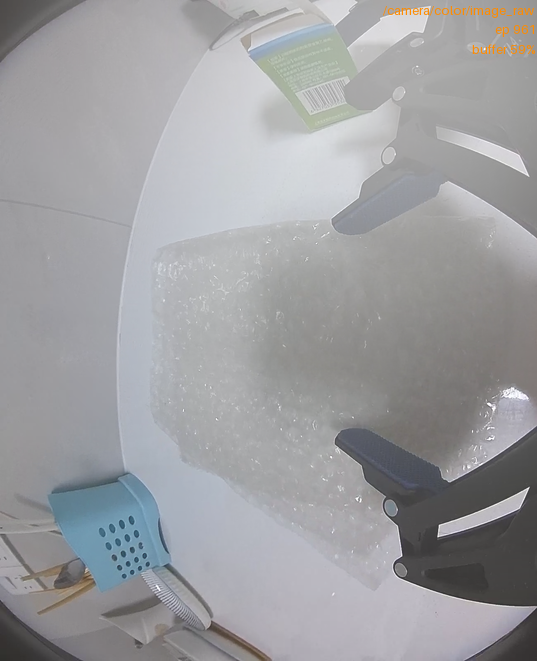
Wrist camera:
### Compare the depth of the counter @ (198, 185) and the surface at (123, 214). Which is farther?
The surface at (123, 214).

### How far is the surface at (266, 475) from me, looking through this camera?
0.142m.

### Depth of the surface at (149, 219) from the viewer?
0.208m.

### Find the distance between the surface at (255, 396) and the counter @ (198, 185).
0.165m.

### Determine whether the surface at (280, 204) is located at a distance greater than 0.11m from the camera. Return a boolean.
True

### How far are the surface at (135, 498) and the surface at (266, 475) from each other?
0.213m.

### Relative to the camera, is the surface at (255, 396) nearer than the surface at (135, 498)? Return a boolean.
True

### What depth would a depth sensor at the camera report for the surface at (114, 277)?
0.254m.

